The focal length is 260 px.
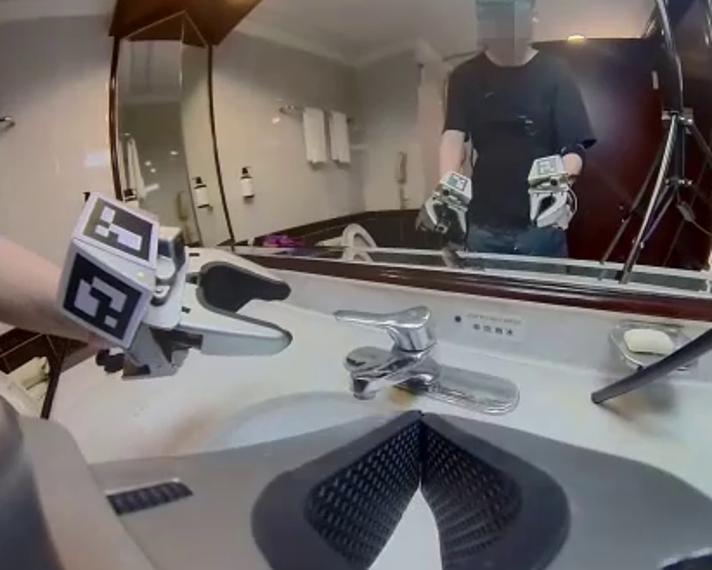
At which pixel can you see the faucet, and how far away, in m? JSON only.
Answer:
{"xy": [404, 359], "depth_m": 0.301}

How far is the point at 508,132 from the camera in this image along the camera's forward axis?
716mm

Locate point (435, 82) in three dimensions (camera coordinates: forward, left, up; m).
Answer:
(1.539, -0.500, 1.477)

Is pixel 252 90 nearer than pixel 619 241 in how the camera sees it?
No

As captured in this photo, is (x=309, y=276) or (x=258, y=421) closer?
(x=258, y=421)

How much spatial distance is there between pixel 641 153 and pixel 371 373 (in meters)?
1.771

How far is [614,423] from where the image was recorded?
18.2 cm

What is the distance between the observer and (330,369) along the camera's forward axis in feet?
1.391

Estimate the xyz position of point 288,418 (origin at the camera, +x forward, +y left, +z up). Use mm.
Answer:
(339, 96, -177)

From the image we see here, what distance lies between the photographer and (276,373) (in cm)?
44.1

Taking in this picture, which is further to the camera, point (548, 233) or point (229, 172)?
point (229, 172)

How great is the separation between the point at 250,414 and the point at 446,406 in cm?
27.0

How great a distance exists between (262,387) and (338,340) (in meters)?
0.160

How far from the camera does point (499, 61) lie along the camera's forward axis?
648mm

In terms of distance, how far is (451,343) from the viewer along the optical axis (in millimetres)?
405

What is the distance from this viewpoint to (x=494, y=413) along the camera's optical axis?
263 mm

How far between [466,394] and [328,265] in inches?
14.05

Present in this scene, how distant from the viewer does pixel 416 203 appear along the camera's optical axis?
6.149 feet
